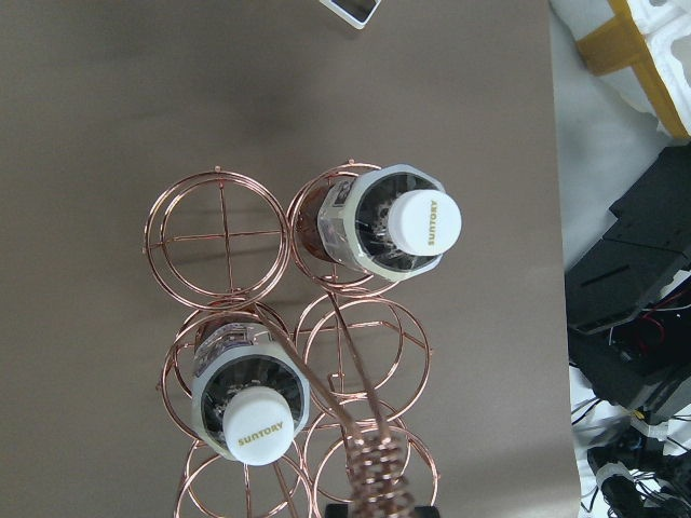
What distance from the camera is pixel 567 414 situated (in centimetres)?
51.4

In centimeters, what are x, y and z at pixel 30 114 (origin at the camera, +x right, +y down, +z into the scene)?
(-25.5, -11.9, 40.4)

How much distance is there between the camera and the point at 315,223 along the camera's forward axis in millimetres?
346

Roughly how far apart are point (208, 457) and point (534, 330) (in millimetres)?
335

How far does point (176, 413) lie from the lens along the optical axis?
458 mm

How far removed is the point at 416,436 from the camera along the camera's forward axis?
1.601 feet

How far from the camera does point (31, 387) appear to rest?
0.438 meters

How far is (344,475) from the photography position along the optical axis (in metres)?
0.492

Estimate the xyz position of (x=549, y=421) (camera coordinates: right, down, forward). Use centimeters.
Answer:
(20.7, 16.3, 51.2)

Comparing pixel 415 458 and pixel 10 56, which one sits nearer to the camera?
pixel 10 56

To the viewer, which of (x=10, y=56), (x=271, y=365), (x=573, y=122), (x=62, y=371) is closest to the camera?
(x=271, y=365)

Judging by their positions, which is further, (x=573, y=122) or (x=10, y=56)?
(x=573, y=122)

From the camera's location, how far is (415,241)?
242 mm

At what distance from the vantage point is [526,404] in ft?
1.659

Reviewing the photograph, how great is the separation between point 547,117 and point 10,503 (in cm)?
60.3

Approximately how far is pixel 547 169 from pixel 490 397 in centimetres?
22.8

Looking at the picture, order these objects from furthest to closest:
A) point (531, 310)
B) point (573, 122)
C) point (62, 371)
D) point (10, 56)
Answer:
point (573, 122), point (531, 310), point (62, 371), point (10, 56)

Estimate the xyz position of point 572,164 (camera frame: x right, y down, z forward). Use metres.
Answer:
(0.259, -0.111, 0.573)

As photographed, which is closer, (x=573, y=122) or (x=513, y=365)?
(x=513, y=365)

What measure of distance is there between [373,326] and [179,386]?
184 mm

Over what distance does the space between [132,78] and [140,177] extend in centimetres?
8.0

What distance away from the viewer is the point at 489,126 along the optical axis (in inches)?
17.92

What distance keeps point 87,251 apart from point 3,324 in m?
0.095
